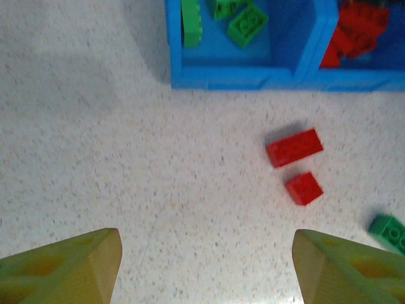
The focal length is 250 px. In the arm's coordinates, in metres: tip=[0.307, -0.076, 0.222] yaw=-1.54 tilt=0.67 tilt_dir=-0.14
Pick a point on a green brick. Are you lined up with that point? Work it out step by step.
Green brick: pixel (389, 231)
Going straight down, the gripper lands at: (183, 211)
Error right in the picture ≈ 0.250 m
Error up in the picture ≈ -0.023 m
Picture right, in the arm's axes = (cos(yaw), sin(yaw)) = (cos(-1.54), sin(-1.54)) = (0.031, -1.000)
Picture up, in the arm's axes = (-sin(yaw), cos(yaw)) = (1.000, 0.031)
Move = error right × picture right + error up × picture up = 0.250 × (0.031, -1.000) + (-0.023) × (1.000, 0.031) = (-0.015, -0.251) m
Goal = tip + move = (0.307, -0.076) + (-0.015, -0.251) = (0.292, -0.327) m
Distance to move = √((-0.015)² + (-0.251)²) = 0.251 m
Lined up (within 0.02 m)? 0.251 ≥ 0.02, so no
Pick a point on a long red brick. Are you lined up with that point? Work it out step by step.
Long red brick: pixel (294, 146)
Going straight down, the gripper lands at: (183, 211)
Error right in the picture ≈ 0.133 m
Error up in the picture ≈ 0.079 m
Picture right, in the arm's axes = (cos(yaw), sin(yaw)) = (cos(-1.54), sin(-1.54)) = (0.031, -1.000)
Picture up, in the arm's axes = (-sin(yaw), cos(yaw)) = (1.000, 0.031)
Move = error right × picture right + error up × picture up = 0.133 × (0.031, -1.000) + 0.079 × (1.000, 0.031) = (0.083, -0.131) m
Goal = tip + move = (0.307, -0.076) + (0.083, -0.131) = (0.390, -0.207) m
Distance to move = √(0.083² + (-0.131)²) = 0.155 m
Lined up (within 0.02 m)? 0.155 ≥ 0.02, so no
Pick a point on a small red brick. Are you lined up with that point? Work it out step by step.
Small red brick: pixel (304, 188)
Going straight down, the gripper lands at: (183, 211)
Error right in the picture ≈ 0.143 m
Error up in the picture ≈ 0.029 m
Picture right, in the arm's axes = (cos(yaw), sin(yaw)) = (cos(-1.54), sin(-1.54)) = (0.031, -1.000)
Picture up, in the arm's axes = (-sin(yaw), cos(yaw)) = (1.000, 0.031)
Move = error right × picture right + error up × picture up = 0.143 × (0.031, -1.000) + 0.029 × (1.000, 0.031) = (0.033, -0.142) m
Goal = tip + move = (0.307, -0.076) + (0.033, -0.142) = (0.340, -0.218) m
Distance to move = √(0.033² + (-0.142)²) = 0.146 m
Lined up (within 0.02 m)? 0.146 ≥ 0.02, so no
